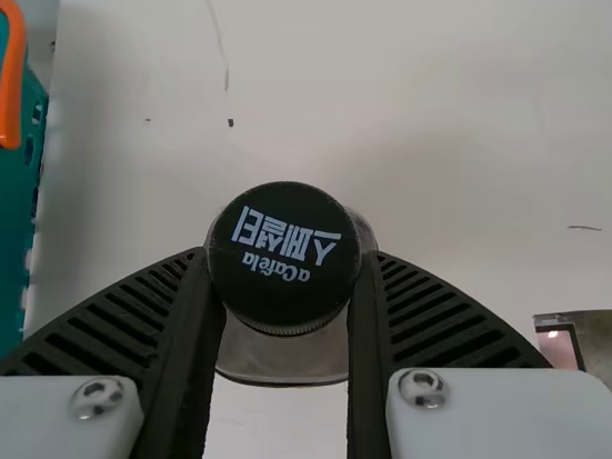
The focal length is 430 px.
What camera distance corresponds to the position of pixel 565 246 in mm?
287

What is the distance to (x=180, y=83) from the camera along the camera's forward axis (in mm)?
319

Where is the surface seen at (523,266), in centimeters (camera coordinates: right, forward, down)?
(14.4, 28.2, 2.4)

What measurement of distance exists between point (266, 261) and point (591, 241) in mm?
271

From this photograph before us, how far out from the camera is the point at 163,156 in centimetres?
30.1

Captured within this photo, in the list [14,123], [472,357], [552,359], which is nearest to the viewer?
[472,357]

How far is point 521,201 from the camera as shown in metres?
0.296

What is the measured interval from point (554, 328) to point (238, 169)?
23.2 centimetres

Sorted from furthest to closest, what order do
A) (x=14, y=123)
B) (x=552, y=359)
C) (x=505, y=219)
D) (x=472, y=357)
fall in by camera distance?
1. (x=505, y=219)
2. (x=552, y=359)
3. (x=14, y=123)
4. (x=472, y=357)

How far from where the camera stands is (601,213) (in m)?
0.294

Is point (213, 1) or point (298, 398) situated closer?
point (298, 398)

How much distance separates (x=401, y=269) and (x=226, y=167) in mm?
207

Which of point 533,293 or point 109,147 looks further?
point 109,147

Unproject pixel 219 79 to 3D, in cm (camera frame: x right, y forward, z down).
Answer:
(-6.4, 32.1, -11.1)

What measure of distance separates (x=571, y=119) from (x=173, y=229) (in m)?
0.299

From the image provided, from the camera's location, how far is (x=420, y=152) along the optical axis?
1.002ft

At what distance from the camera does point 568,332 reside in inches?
10.61

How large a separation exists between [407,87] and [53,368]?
30.1cm

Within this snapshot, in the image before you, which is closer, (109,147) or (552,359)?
(552,359)

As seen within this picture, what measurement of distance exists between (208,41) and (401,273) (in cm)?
28.6

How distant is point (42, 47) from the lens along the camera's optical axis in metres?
0.334

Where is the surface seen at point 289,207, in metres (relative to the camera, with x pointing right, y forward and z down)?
(-0.004, 0.115, -0.006)

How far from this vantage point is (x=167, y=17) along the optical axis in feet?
1.104
